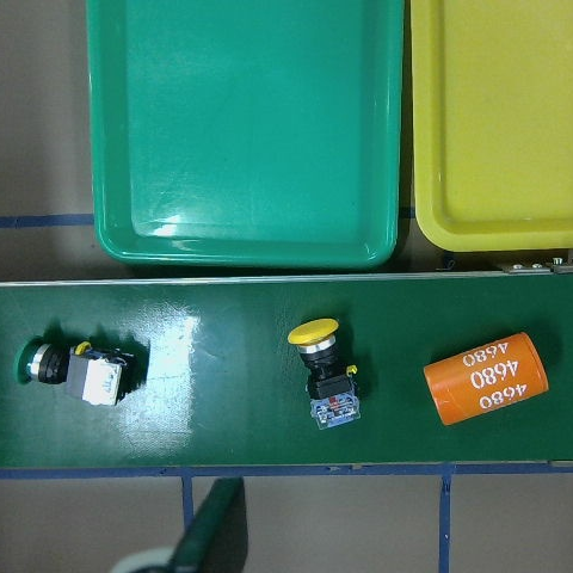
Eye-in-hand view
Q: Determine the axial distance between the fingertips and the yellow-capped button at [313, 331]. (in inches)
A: 10.2 in forward.
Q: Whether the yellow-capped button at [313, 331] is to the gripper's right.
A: No.
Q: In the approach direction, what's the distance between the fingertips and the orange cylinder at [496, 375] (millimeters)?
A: Around 245 mm forward.
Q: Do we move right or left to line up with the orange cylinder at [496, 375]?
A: Should be right.
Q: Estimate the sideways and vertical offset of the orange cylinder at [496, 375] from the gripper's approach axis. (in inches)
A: Go 3.1 in right and 1.4 in down.
